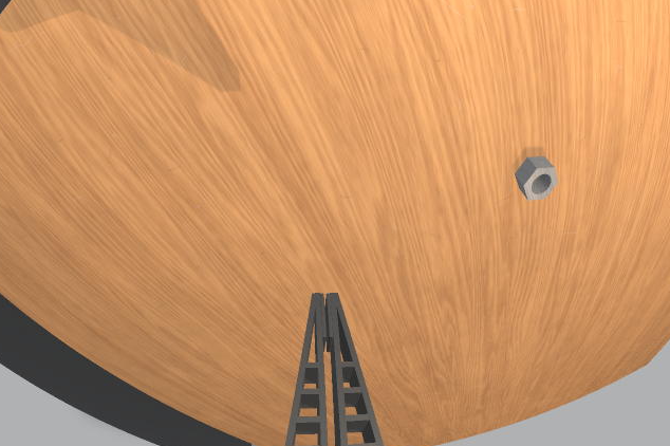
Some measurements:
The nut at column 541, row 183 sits 0.179 m from the gripper's fingertips.
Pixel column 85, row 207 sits 0.191 m from the gripper's fingertips.
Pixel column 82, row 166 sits 0.178 m from the gripper's fingertips.
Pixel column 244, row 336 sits 0.224 m from the gripper's fingertips.
